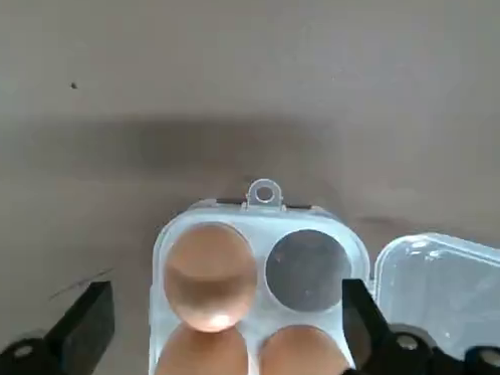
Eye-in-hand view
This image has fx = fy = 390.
<question>What planar move lines the claw up with the carton seen at column 262, row 204, no forward motion (cm)? No need to be exact. Reply in plain English.</question>
<answer>1 centimeter to the right and 2 centimeters up in the end effector's frame.</answer>
<question>Along the viewing direction, how far away is the carton seen at column 262, row 204 (cm)? No need to be exact. Use a full sentence.</question>
<answer>The carton seen at column 262, row 204 sits about 19 centimeters away.</answer>
